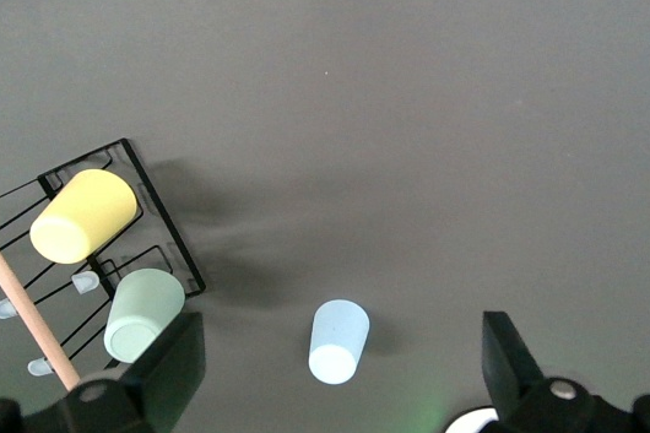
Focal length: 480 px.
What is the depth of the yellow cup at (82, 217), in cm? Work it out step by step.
Real size ≈ 10.8 cm
Edges: (44, 256), (120, 179)
Size in the image = √((120 - 44)² + (256 - 179)²) = 108 px
Depth = focal length × real size / size in the image = 480 × 10.8 / 108 = 48.0 cm
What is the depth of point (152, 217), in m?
0.621
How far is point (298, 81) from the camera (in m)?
0.552
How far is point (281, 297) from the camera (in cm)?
64.3
